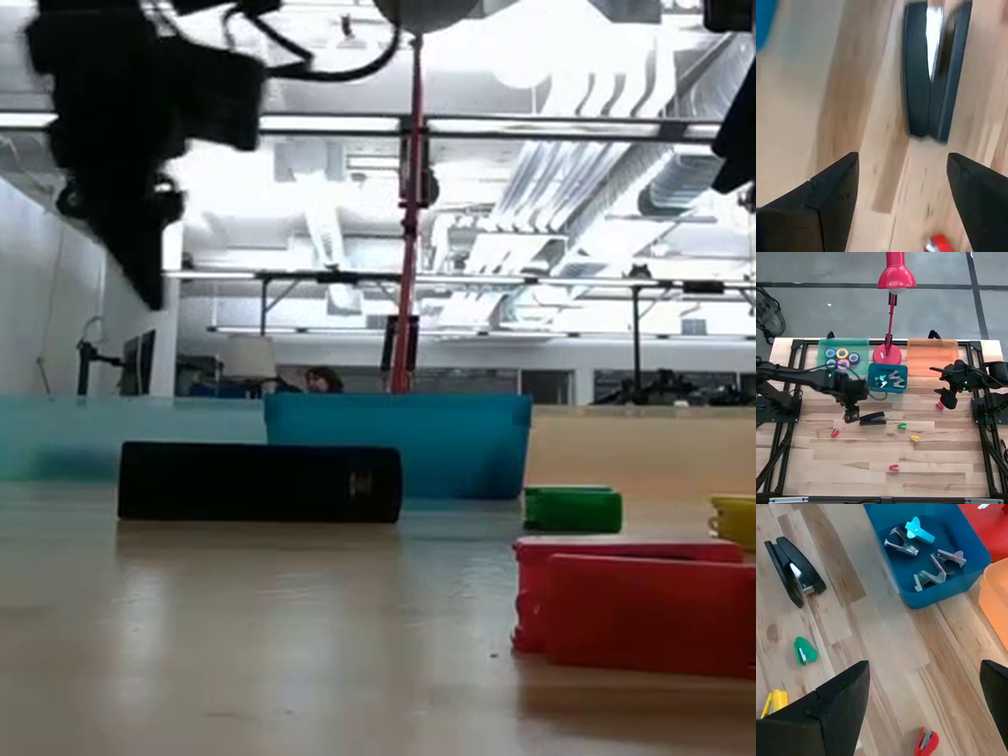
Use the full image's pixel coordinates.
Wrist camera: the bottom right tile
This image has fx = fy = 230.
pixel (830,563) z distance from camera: 39.3 centimetres
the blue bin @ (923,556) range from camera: 36.9 centimetres
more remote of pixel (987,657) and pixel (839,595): Pixel (839,595)
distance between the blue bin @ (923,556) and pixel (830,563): 15.8 centimetres
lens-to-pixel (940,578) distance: 32.7 centimetres
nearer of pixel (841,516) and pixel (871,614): Pixel (871,614)
